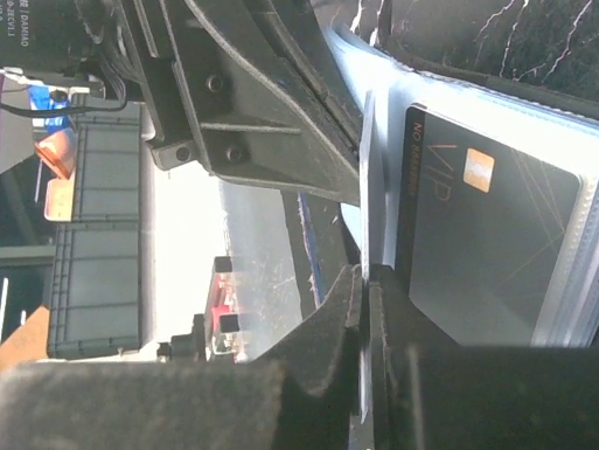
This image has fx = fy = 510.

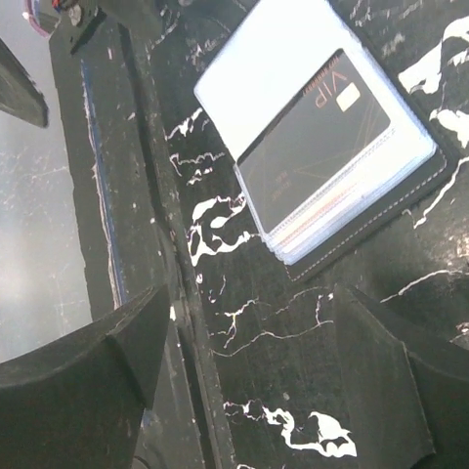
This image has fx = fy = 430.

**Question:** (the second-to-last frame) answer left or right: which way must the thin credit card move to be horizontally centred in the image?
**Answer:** left

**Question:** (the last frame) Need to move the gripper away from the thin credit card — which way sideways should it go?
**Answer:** left

